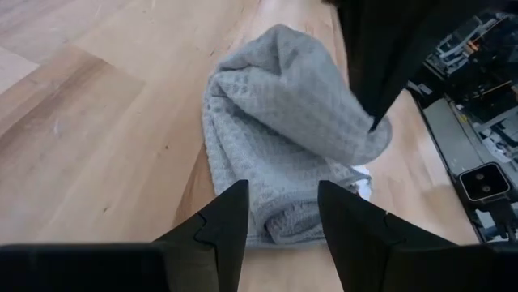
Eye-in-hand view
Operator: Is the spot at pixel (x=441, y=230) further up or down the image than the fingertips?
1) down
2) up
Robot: 1
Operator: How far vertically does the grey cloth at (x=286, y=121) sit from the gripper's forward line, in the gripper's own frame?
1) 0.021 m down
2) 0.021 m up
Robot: 2
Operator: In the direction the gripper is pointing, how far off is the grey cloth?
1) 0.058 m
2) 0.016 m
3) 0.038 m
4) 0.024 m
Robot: 3
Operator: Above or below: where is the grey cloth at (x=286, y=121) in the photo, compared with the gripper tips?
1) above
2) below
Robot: 1
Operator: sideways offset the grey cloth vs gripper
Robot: 0.003 m to the right
